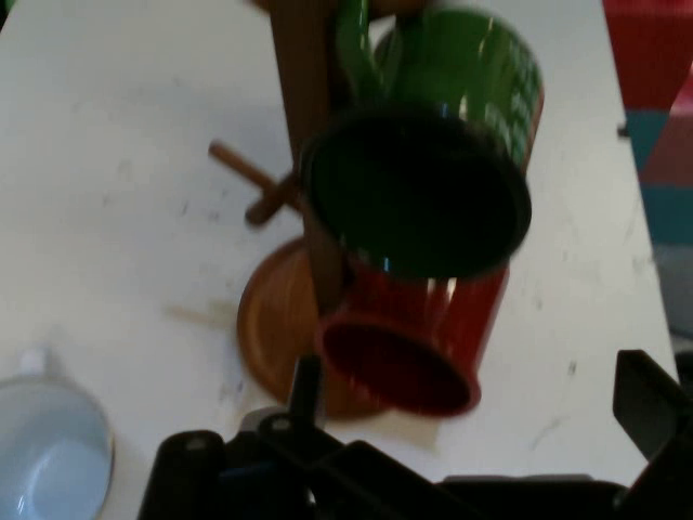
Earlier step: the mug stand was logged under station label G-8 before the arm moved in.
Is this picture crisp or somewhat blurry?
Somewhat blurry

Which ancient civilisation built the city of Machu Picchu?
The Inca

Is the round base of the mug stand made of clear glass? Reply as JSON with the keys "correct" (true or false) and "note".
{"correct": false, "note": "The round base looks like brown wood, not clear glass."}

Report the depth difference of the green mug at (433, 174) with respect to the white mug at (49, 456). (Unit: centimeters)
-13.5

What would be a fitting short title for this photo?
Mugs on a Wooden Stand

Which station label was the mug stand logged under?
G-8

